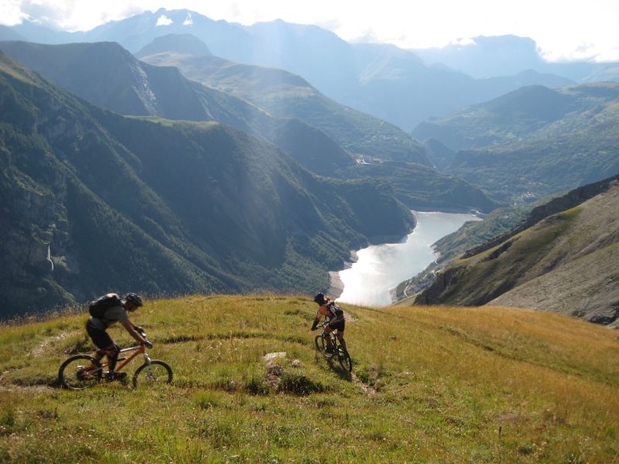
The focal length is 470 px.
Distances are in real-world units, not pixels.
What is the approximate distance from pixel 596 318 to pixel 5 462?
6698cm

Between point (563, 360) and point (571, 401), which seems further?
point (563, 360)

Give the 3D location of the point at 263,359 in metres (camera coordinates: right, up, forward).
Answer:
(-1.80, -5.01, 18.20)

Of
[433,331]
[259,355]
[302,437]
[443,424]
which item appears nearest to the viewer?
[302,437]

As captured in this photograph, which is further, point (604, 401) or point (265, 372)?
point (604, 401)

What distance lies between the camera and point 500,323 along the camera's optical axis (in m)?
40.9

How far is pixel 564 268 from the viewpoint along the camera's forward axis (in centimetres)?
7981

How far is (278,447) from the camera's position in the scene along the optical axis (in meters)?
11.3

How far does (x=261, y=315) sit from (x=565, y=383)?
53.9 feet

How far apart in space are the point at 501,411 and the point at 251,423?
9926mm

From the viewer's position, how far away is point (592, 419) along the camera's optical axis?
17469mm

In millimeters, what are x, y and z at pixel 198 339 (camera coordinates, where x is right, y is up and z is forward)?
(-5027, -4887, 21062)

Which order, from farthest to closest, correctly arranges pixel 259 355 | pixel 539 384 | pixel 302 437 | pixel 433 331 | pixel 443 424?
1. pixel 433 331
2. pixel 539 384
3. pixel 259 355
4. pixel 443 424
5. pixel 302 437

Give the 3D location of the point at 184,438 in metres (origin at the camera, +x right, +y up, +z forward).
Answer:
(-2.86, -4.72, 10.66)

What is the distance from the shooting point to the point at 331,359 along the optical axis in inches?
779

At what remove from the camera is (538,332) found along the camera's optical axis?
3997cm

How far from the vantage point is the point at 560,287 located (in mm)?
73312

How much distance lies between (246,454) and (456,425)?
7.99 metres

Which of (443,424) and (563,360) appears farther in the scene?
(563,360)

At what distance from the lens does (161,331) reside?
70.9 feet

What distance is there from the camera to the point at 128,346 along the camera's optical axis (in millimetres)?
19281

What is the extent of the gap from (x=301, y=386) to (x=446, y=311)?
33.1 m

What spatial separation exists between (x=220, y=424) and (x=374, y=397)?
23.0 ft
